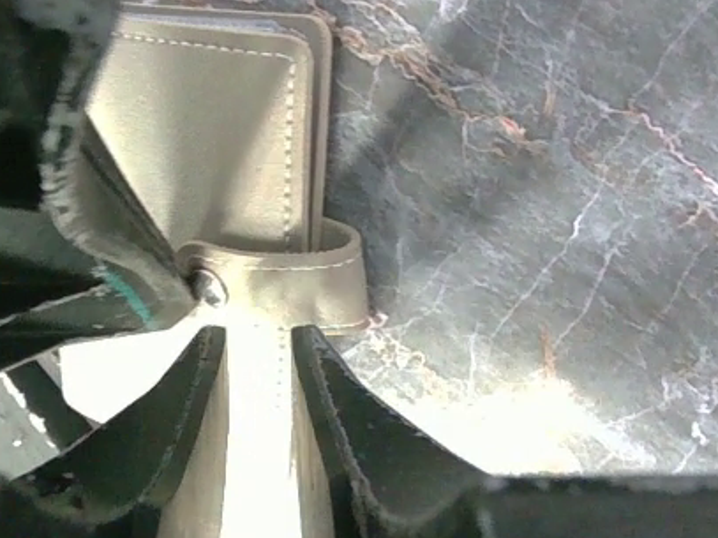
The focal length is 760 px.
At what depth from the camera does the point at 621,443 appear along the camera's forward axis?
0.150m

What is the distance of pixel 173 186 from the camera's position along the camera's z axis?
0.165m

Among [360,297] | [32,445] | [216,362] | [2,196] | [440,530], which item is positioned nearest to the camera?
[440,530]

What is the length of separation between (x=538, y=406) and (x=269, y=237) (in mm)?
64

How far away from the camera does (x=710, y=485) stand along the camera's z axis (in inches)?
1.43

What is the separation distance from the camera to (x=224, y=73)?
15.1 centimetres

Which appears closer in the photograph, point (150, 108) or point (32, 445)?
point (150, 108)

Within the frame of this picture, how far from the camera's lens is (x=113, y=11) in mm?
59

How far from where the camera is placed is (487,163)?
0.145 metres

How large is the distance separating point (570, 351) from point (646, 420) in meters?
0.018

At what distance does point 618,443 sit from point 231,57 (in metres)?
0.105

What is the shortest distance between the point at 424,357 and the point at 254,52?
7.2 cm

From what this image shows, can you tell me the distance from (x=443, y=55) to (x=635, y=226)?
0.149 feet

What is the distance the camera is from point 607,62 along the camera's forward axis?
13.0cm

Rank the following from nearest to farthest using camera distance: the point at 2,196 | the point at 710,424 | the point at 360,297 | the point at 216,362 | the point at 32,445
the point at 2,196
the point at 216,362
the point at 710,424
the point at 360,297
the point at 32,445

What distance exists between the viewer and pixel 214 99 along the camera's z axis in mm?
154

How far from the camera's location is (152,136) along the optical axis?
6.41 inches

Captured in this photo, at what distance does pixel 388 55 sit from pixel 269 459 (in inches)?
4.18

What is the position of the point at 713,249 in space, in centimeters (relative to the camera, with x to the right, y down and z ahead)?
(5.7, -0.3, 13.2)

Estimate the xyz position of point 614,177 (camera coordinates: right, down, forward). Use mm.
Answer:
(43, -16, 135)

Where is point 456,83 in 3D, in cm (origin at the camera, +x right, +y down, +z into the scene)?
(1.7, -3.4, 14.3)

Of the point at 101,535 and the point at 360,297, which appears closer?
the point at 101,535

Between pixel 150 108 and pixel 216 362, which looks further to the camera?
pixel 150 108
